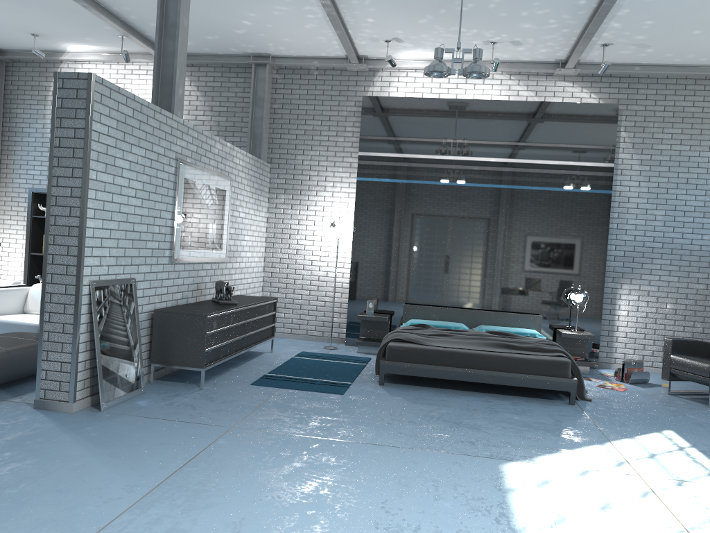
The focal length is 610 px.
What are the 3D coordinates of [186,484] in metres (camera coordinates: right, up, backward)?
(-0.92, -1.19, -3.37)

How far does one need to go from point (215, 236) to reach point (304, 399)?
8.11 ft

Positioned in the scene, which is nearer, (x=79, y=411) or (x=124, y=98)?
(x=79, y=411)

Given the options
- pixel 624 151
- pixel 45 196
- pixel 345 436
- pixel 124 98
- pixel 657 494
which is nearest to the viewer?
pixel 657 494

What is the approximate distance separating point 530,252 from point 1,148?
8146 millimetres

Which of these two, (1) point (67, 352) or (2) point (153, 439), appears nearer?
(2) point (153, 439)

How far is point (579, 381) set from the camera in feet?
20.4

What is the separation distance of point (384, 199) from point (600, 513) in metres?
5.72

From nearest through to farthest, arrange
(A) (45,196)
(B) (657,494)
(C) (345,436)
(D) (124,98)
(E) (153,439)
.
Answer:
1. (B) (657,494)
2. (E) (153,439)
3. (C) (345,436)
4. (D) (124,98)
5. (A) (45,196)

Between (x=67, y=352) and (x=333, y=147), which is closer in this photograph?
(x=67, y=352)

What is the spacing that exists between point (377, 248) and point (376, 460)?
190 inches

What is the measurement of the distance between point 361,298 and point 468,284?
4.86 ft

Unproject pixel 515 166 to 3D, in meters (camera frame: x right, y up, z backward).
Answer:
(2.15, 1.34, -8.25)

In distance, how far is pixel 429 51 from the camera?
315 inches

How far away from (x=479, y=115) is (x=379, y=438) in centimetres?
530

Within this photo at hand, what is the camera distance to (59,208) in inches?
179

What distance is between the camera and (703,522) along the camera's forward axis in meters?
3.35

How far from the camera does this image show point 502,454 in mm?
4271

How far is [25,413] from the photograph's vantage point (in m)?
4.45

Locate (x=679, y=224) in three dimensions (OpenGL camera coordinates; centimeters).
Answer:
(427, 55, -809)

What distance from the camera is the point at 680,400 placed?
6.55 m

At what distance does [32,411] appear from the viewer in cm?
450

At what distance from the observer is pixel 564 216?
8169 millimetres
